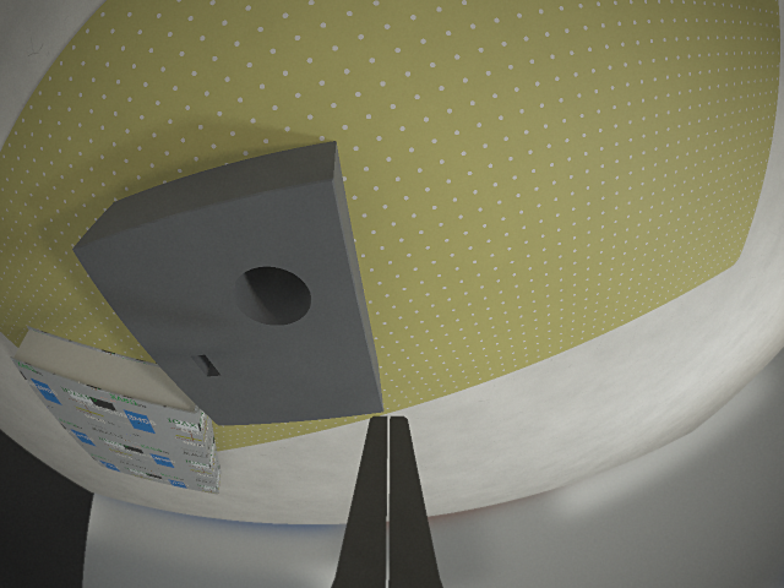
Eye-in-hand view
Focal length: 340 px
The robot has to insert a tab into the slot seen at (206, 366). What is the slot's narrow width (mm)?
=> 8
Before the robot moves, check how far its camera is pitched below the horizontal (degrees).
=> 46
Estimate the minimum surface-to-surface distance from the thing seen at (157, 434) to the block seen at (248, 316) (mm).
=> 12
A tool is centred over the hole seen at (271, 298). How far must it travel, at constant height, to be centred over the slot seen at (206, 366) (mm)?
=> 54
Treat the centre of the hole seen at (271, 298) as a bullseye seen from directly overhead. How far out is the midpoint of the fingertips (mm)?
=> 42
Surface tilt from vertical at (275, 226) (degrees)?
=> 90
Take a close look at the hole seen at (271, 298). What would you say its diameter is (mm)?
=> 27
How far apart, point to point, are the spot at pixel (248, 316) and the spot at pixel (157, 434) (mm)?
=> 163
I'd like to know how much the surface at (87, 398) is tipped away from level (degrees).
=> 0
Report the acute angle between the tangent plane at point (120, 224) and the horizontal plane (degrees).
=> 90
